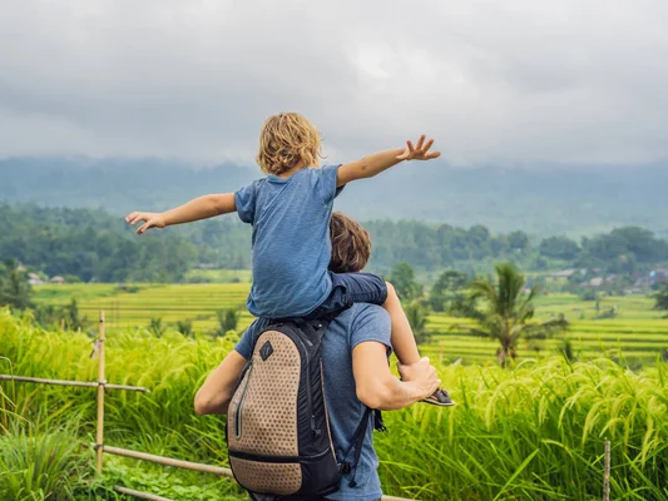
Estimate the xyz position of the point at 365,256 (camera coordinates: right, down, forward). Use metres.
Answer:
(0.07, 0.01, 1.91)

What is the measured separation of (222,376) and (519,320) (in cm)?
4002

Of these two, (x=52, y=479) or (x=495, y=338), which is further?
(x=495, y=338)

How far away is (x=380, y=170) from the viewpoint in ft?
5.47

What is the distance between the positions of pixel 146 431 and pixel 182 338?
1295mm

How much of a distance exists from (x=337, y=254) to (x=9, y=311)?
14.7 ft

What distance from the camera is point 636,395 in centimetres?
310

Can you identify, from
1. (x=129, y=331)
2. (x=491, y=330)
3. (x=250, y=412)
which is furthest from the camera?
(x=491, y=330)

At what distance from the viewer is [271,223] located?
5.82 feet

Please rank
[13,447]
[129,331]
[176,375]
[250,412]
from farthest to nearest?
[129,331] → [176,375] → [13,447] → [250,412]

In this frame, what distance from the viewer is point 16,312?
6662 millimetres

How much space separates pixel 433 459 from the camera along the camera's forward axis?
3507 millimetres

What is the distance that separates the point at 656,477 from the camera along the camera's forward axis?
3.01 metres

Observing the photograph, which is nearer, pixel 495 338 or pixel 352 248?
pixel 352 248

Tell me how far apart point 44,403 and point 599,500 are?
3.08 metres

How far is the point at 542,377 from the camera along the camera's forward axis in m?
3.39

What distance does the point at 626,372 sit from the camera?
330cm

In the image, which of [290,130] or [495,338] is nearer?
[290,130]

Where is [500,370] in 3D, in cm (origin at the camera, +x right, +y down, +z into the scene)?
(86, 62, 423)

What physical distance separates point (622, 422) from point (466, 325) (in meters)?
40.0

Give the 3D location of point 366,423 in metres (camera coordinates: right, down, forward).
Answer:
(0.07, 0.37, 1.75)

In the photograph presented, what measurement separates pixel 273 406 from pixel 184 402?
3.09m

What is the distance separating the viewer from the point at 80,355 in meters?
5.41
